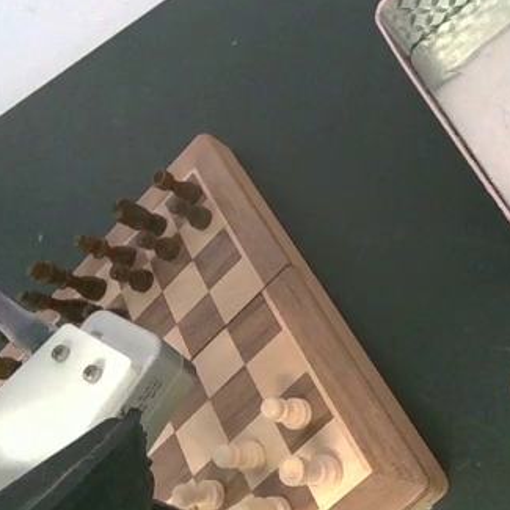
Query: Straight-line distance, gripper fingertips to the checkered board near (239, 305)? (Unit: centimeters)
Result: 27.3 cm.
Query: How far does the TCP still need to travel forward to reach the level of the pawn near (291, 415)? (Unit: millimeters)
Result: 166 mm.
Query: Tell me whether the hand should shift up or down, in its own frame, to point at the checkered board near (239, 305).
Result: Down.
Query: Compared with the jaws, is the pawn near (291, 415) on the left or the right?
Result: Left.
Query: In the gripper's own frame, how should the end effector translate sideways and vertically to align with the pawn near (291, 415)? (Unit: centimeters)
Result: 2.8 cm to the left, 14.3 cm down.
